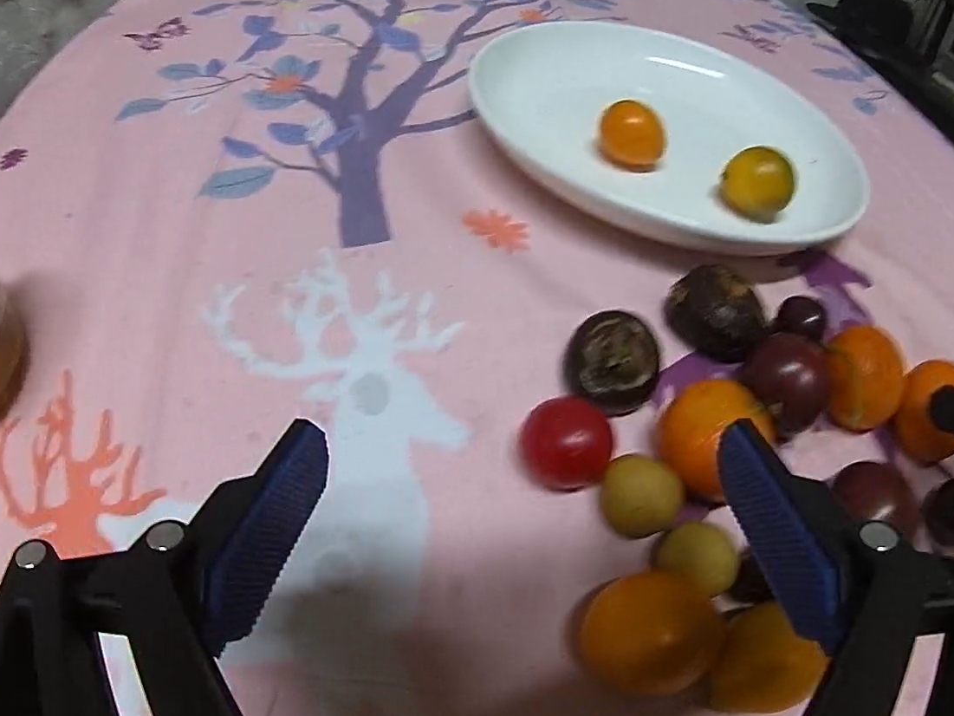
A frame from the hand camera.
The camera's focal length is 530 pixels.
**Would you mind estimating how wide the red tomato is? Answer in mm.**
approx. 29 mm

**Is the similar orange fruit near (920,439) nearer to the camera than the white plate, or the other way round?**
the similar orange fruit

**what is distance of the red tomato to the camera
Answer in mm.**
approx. 157 mm

